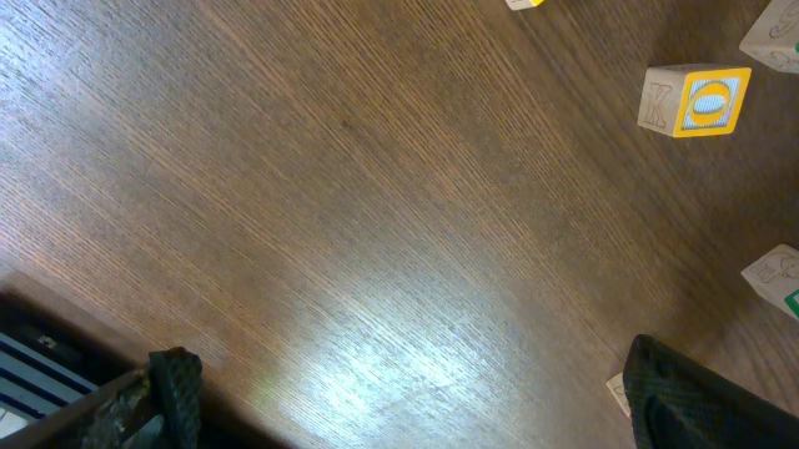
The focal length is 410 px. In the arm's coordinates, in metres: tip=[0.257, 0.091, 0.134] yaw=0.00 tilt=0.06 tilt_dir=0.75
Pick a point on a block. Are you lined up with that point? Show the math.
Block: at (692, 95)
Where the gripper would land: (387, 180)
Gap right in the picture: about 0.141 m
Gap up in the picture: about 0.052 m
Picture right, in the arm's axes = (cos(yaw), sin(yaw)) = (cos(0.00), sin(0.00)) = (1.000, 0.000)
Picture up, in the arm's axes = (-sin(yaw), cos(yaw)) = (0.000, 1.000)
Move = gap right * picture right + gap up * picture up = 0.141 * (1.000, 0.000) + 0.052 * (0.000, 1.000) = (0.141, 0.052) m
New position = tip + move = (0.257, 0.091) + (0.141, 0.052) = (0.398, 0.143) m
Length of the move = sqrt(0.141^2 + 0.052^2) = 0.150 m
Lined up (within 0.02 m)? 0.150 >= 0.02, so no
